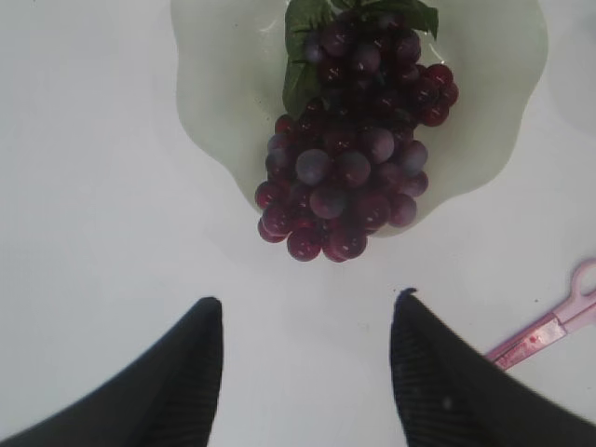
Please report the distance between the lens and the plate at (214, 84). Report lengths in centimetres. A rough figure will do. 29 centimetres
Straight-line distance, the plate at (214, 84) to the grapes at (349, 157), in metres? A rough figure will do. 0.11 metres
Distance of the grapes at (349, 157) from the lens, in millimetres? 225 millimetres
